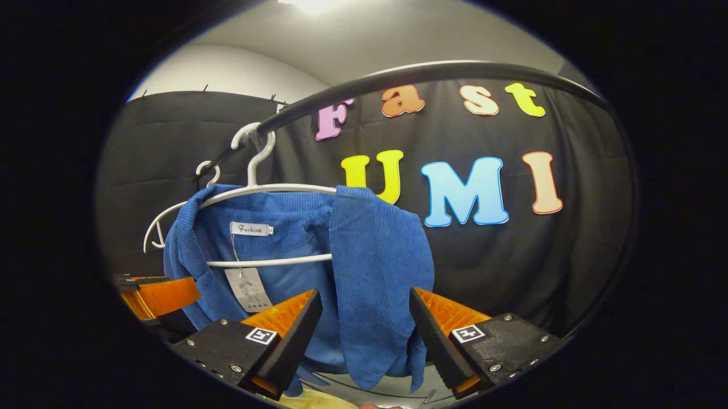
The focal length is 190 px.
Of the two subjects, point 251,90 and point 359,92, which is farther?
point 251,90

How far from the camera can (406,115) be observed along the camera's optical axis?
77.0cm

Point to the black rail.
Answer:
[432, 71]

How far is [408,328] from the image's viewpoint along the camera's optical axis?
0.181 m

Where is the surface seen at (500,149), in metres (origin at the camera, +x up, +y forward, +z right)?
(0.291, 0.582, 0.579)

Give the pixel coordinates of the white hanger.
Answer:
(286, 187)

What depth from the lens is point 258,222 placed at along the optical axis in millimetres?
194

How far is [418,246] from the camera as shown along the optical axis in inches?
7.91

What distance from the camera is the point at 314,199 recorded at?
8.94 inches

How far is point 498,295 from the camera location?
0.543 meters

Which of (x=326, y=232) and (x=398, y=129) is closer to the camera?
(x=326, y=232)

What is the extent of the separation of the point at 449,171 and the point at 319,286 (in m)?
0.692

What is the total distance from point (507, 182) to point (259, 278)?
841 millimetres

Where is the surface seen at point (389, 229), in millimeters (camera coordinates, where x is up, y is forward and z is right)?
(-26, 194, 25)

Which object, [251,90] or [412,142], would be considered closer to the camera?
[412,142]

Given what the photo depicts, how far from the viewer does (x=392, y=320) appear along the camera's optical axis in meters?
0.181

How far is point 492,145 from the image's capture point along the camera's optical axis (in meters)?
0.600

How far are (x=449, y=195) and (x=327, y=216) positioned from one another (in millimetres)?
617

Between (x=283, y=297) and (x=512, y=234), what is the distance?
2.578 ft
